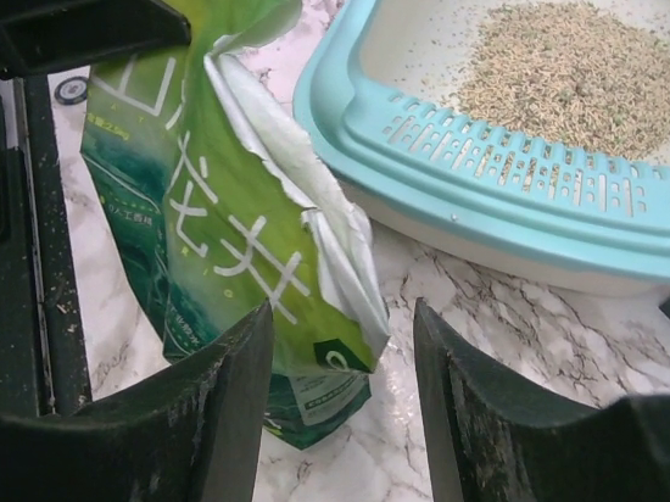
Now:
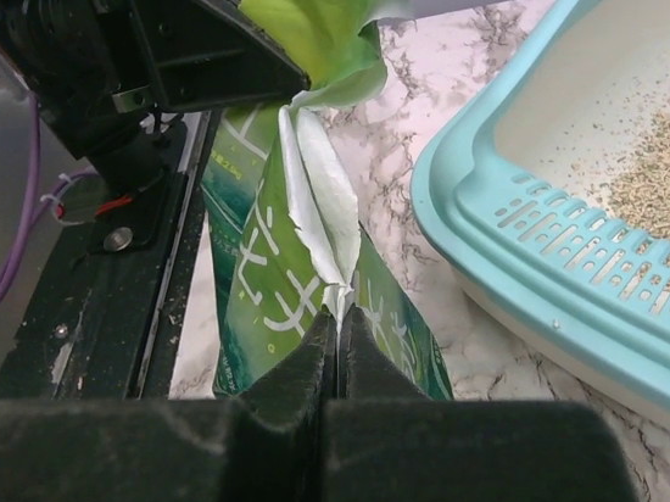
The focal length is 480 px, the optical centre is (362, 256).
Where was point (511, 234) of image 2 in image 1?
[400, 148]
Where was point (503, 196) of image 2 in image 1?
[385, 116]
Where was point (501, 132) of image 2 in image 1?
[366, 56]
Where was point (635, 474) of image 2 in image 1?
[524, 323]
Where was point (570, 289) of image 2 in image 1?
[459, 185]
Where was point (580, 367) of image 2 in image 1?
[473, 250]
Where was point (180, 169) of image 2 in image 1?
[11, 146]
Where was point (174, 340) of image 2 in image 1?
[73, 328]
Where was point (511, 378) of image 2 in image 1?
[415, 276]
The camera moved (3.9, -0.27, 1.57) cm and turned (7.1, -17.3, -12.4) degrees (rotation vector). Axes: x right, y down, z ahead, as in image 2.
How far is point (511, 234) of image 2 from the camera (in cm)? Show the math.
Match in image 1: (400, 148)
Lens distortion: small
Without the rotation = (400, 148) rotated by (-7.1, 17.3, 12.4) degrees = (569, 231)
Parallax in x = 569 − 511 = 58 px
Pixels from centre = 569 − 362 = 207 px
Depth = (focal length × move right − pixels from centre × move ahead) / parallax = (480 × 3.9 − 207 × 1.57) / 58 = (1872 − 324.99) / 58 = 1547.01 / 58 = 26.7 cm
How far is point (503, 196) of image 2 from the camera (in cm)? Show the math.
Match in image 1: (385, 116)
Lens distortion: small
Without the rotation = (385, 116) rotated by (-7.1, 17.3, 12.4) degrees = (559, 196)
Parallax in x = 559 − 503 = 56 px
Pixels from centre = 559 − 362 = 197 px
Depth = (focal length × move right − pixels from centre × move ahead) / parallax = (480 × 3.9 − 197 × 1.57) / 56 = (1872 − 309.29) / 56 = 1562.71 / 56 = 27.9 cm
